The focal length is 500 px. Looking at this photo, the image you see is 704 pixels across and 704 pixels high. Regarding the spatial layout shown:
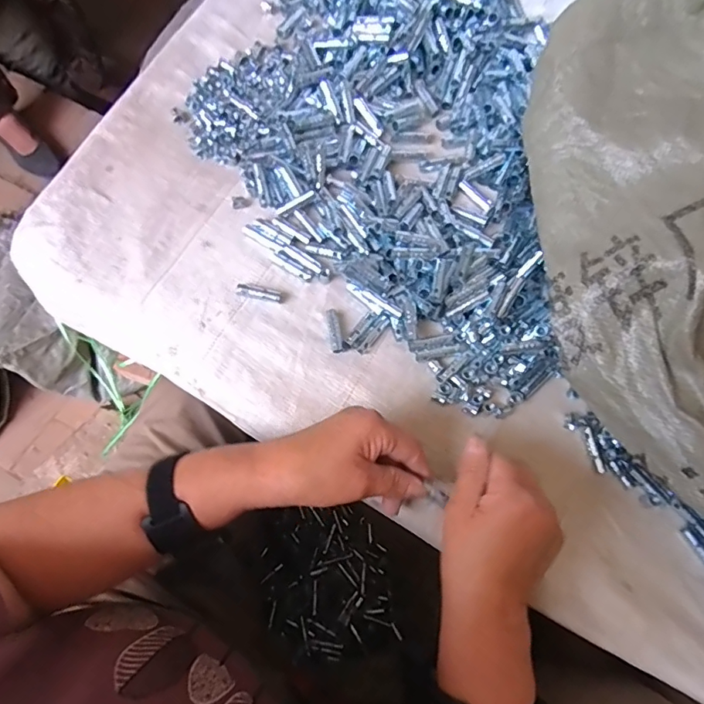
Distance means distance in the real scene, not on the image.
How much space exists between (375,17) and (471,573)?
1.789 feet

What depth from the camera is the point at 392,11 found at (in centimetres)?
55.0

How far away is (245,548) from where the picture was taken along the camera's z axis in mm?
681

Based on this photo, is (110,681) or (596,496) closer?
(110,681)

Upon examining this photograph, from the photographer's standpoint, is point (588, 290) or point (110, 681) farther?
point (588, 290)

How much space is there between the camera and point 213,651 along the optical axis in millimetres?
365

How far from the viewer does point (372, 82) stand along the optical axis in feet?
1.79

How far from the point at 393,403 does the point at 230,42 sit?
0.43 metres

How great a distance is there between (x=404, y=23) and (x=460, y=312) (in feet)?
1.02

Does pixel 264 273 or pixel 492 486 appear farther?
pixel 264 273

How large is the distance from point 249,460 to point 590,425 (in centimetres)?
30.4

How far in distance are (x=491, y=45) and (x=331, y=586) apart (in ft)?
2.18

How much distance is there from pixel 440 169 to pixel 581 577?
0.40 meters

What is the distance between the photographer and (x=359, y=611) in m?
0.64

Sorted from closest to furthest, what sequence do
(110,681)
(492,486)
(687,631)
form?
(110,681), (492,486), (687,631)

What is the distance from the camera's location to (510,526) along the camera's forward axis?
327mm

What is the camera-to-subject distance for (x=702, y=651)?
1.253ft

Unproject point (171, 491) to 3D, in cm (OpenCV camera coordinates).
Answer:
(-12.5, 9.8, 33.3)

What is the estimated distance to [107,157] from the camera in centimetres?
51.0

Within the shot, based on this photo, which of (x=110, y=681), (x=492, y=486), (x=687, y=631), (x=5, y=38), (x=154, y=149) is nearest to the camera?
(x=110, y=681)

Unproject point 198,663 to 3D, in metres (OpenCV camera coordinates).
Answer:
(-0.111, 0.225, 0.336)

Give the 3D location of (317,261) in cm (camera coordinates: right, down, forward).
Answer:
(-3.3, -8.4, 48.5)

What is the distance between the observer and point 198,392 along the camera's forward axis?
1.496 feet
